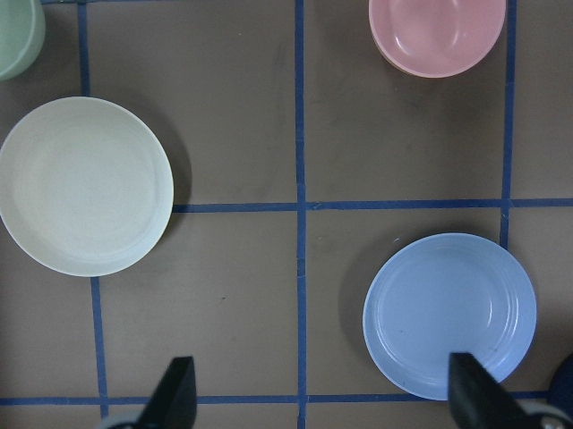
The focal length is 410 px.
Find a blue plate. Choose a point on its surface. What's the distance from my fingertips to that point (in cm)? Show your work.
Where the fingertips would meet: at (319, 367), depth: about 16.0 cm
Blue plate: at (452, 292), depth: about 49.6 cm
Ahead = object depth - fingertip depth = 49.6 - 16.0 = 33.6 cm
Right of the fingertips: about 18.2 cm
Down from the fingertips: about 3.7 cm
Distance = sqrt(ahead^2 + right^2 + down^2) = sqrt(33.6^2 + 18.2^2 + 3.7^2) = 38.4 cm
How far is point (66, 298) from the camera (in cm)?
49.9
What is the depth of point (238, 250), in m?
0.492
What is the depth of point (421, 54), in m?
0.460
